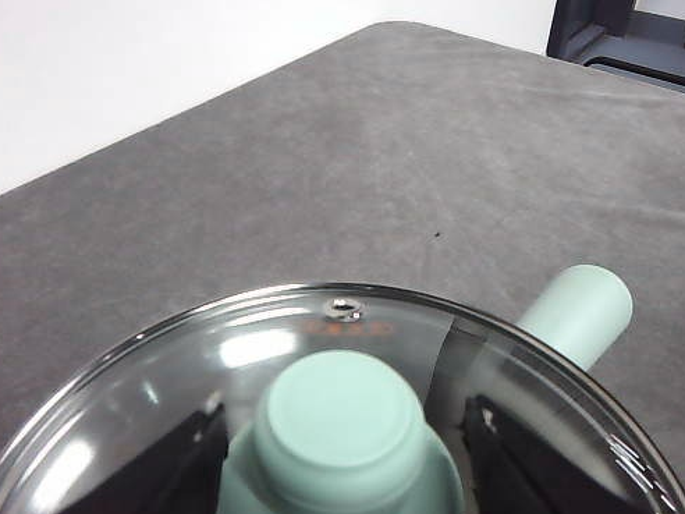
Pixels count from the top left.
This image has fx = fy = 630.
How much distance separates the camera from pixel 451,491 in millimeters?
120

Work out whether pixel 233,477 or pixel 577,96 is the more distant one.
pixel 577,96

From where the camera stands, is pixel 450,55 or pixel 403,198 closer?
pixel 403,198

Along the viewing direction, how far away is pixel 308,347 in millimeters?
190

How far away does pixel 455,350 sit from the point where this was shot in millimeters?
187

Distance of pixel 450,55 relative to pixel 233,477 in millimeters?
669

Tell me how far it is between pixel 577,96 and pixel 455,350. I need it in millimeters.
527

